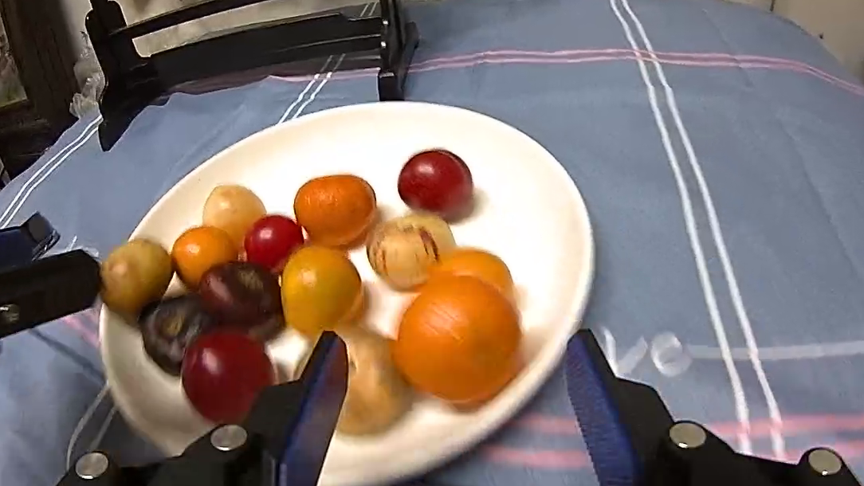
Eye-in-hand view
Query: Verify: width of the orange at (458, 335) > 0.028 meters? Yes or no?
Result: yes
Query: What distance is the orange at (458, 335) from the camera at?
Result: From the lens, the orange at (458, 335) is about 15.8 centimeters away.
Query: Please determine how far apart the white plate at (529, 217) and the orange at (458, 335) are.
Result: Taking depth into account, the white plate at (529, 217) and the orange at (458, 335) are 10.4 centimeters apart.
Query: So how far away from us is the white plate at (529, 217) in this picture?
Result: The estimated depth of the white plate at (529, 217) from the camera is 24.8 centimeters.
